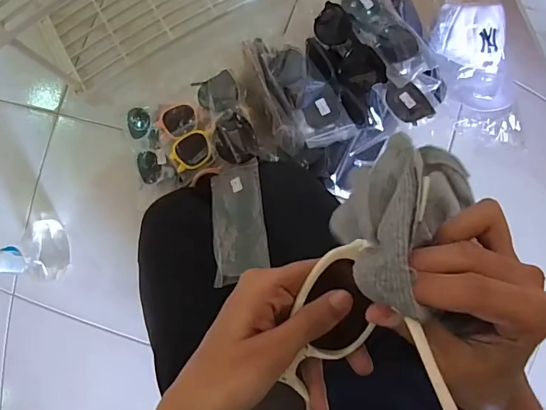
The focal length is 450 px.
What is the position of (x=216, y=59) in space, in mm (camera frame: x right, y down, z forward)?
(-82, -214, 624)

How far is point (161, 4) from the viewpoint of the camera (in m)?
0.621

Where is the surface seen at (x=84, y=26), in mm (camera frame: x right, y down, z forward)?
(-301, -300, 636)

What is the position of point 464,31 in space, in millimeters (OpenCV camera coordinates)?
(284, -272, 592)

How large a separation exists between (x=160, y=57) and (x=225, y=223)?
0.941 feet

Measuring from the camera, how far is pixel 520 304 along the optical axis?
0.156 metres

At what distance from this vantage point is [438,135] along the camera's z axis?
0.656 m

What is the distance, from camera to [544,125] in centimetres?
66.6

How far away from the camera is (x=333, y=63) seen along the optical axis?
562 mm

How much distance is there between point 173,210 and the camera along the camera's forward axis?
562mm

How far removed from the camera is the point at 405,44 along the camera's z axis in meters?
0.572

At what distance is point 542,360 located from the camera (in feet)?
2.197

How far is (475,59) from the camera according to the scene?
61.0 centimetres
